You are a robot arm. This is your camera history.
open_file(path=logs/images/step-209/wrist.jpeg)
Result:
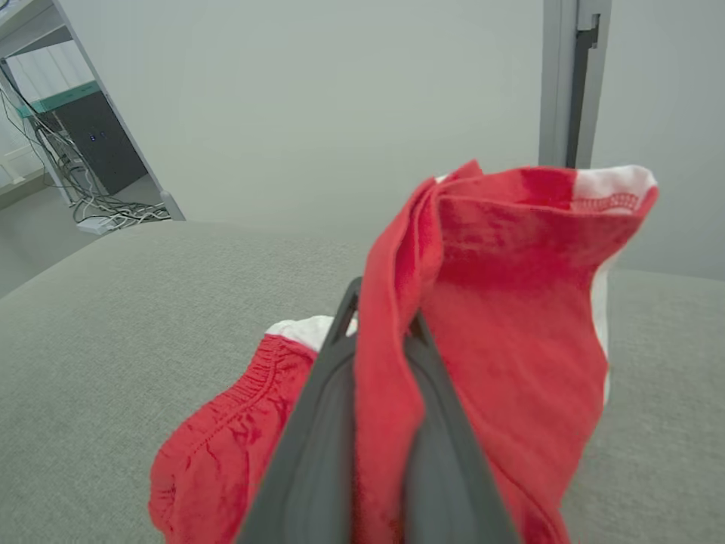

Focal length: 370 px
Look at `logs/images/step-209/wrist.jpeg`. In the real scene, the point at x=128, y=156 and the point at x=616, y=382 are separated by 245.2 cm, point to point.
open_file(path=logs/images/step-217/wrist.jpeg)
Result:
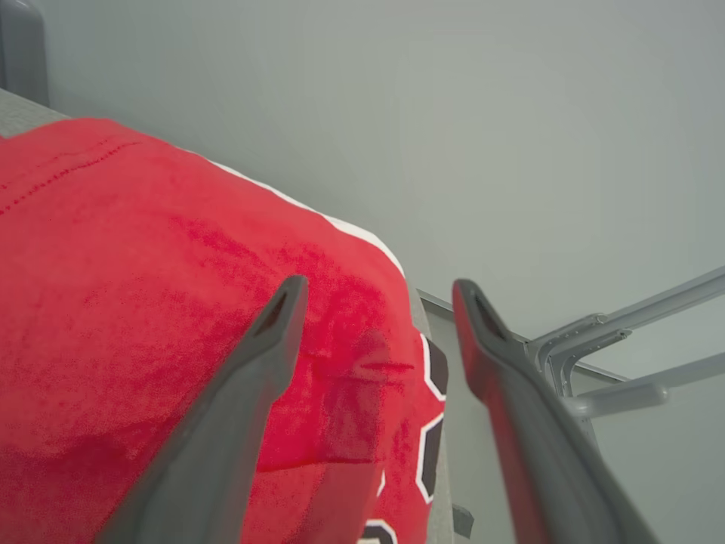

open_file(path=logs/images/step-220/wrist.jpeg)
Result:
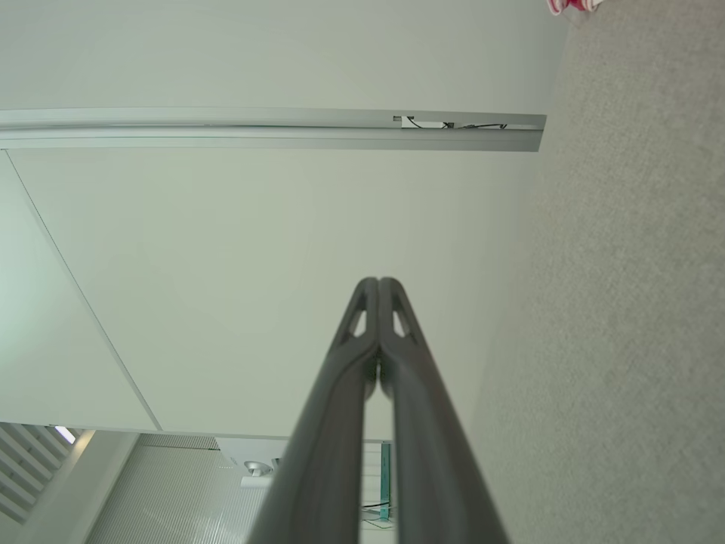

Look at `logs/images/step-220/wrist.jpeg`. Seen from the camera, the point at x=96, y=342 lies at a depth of 102.9 cm.
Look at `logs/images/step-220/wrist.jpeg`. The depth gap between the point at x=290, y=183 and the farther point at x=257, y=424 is 52.6 cm.
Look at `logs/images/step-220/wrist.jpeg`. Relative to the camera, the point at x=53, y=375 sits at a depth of 113.2 cm.
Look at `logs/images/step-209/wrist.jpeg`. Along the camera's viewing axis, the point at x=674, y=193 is 44.0 cm out.
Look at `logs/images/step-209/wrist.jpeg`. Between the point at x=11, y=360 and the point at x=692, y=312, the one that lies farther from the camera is the point at x=11, y=360.
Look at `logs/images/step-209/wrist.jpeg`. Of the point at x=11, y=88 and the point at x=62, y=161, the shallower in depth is the point at x=11, y=88.
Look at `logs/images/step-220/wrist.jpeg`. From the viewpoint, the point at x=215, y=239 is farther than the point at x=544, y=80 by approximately 23.1 cm.
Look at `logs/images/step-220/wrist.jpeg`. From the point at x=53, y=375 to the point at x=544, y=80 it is 147.9 cm.
